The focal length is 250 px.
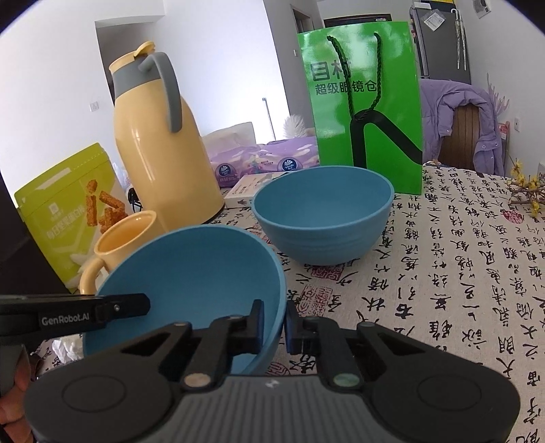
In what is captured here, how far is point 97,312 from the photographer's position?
124mm

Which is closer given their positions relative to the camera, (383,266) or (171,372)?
(171,372)

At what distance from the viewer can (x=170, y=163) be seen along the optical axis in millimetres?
340

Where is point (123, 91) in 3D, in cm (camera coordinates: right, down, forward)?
(-22.7, -23.5, 28.1)

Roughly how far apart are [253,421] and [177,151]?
36.9cm

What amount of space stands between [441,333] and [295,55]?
3206mm

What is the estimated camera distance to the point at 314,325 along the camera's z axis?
9.5 centimetres

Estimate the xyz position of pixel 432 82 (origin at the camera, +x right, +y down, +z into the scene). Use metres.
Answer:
(0.625, -0.645, 0.692)

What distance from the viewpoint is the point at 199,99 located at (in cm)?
263.9

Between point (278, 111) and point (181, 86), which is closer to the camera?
point (278, 111)

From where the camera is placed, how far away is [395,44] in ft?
0.760

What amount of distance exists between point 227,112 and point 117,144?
2.692m

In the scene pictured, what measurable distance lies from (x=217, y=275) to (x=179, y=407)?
14.8 centimetres

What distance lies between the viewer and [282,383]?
0.181 ft

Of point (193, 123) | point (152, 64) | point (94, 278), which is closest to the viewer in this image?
point (94, 278)

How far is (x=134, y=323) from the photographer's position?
0.165m

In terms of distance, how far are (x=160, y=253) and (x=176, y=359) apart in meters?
0.130

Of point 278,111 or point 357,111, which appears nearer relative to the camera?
point 357,111

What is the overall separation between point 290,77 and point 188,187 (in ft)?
8.589

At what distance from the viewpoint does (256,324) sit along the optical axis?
98 millimetres

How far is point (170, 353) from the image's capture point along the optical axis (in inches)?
2.62

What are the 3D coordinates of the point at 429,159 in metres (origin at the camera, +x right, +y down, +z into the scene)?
(0.606, -0.334, 0.806)

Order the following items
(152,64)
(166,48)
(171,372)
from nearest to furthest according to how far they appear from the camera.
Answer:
(171,372)
(152,64)
(166,48)
